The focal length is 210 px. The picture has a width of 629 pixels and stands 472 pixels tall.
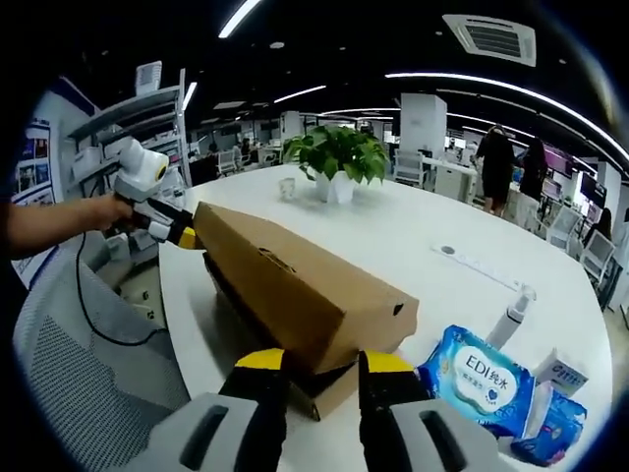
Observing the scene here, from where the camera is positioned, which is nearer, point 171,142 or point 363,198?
point 363,198

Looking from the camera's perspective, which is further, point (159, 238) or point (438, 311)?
point (438, 311)

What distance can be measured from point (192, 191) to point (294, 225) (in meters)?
1.03

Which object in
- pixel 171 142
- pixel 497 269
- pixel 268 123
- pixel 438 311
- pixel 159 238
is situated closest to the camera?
pixel 159 238

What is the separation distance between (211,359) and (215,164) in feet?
9.38

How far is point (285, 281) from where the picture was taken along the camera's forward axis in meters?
0.12

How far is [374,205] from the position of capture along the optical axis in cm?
75.9

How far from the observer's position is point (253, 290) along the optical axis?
5.21 inches

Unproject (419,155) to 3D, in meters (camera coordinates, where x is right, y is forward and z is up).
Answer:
(1.510, 2.781, 1.537)

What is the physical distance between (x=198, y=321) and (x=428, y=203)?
91.5cm

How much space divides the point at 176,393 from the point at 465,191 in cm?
354.1

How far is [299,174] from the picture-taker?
1323mm

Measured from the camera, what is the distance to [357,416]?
0.18m

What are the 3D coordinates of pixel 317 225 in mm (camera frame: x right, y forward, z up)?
(-16, 598, 79)

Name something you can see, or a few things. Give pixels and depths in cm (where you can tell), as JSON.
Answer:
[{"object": "lid", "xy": [304, 290], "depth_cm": 10.5}, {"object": "small carton", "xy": [562, 373]}, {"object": "chair", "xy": [78, 373]}, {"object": "spray bottle", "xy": [511, 314]}]

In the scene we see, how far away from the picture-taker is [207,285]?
14.54 inches

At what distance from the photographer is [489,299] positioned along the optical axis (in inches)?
12.31

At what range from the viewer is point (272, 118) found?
18.212 ft
